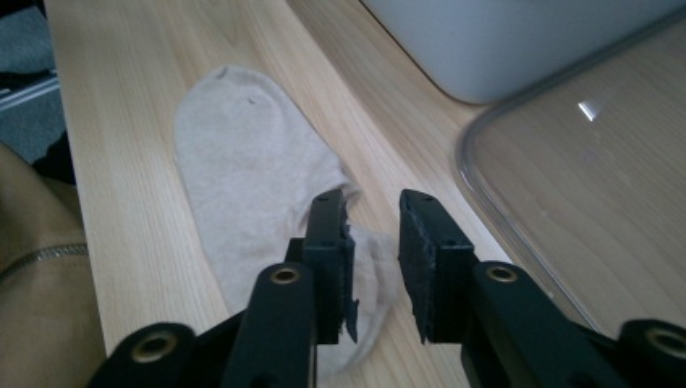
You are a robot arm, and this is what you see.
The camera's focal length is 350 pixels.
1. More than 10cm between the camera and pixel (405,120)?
yes
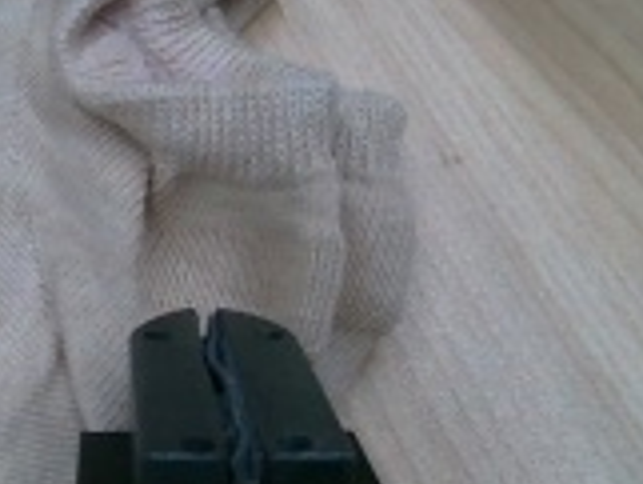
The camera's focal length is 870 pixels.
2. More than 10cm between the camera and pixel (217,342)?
no
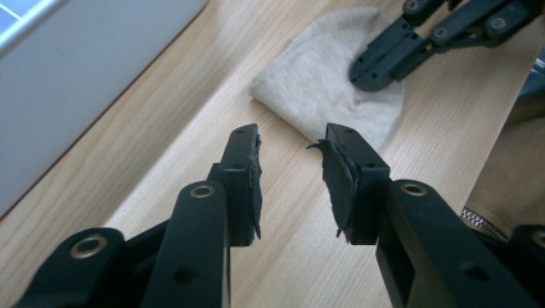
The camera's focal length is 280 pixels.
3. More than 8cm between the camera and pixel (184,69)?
yes
